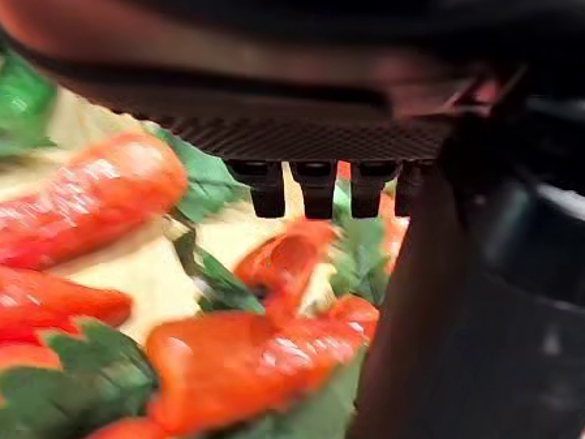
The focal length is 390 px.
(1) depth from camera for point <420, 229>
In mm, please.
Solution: 61 mm
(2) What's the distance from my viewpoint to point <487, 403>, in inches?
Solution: 2.2 in
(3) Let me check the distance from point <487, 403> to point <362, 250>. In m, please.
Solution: 0.195 m
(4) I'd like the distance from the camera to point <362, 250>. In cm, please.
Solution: 25.0 cm
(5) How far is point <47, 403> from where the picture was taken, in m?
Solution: 0.132 m
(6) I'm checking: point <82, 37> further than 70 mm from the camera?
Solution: no
